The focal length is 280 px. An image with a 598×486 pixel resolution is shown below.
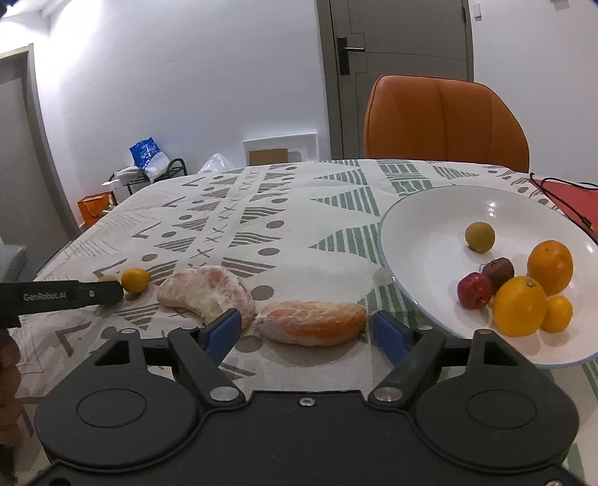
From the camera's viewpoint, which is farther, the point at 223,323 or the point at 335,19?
the point at 335,19

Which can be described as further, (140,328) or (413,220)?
(413,220)

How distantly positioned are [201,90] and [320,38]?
782 millimetres

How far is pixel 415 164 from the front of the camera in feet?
1.334

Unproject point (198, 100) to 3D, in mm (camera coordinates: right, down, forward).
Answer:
(-684, -920, 1479)

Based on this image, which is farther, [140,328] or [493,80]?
[493,80]

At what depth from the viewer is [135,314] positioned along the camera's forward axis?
19.4 cm

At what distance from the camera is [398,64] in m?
1.249

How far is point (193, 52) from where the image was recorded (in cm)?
129.8

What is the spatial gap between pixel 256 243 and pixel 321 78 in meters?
1.457

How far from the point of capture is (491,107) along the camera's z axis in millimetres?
555

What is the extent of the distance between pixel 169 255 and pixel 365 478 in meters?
0.261

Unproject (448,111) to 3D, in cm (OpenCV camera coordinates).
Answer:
(36.7, -35.3, 59.9)

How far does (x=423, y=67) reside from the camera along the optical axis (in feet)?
4.037

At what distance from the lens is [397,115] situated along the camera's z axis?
0.578 m

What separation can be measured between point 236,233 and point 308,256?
8.7 centimetres

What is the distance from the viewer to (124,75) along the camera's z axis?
1.362 metres
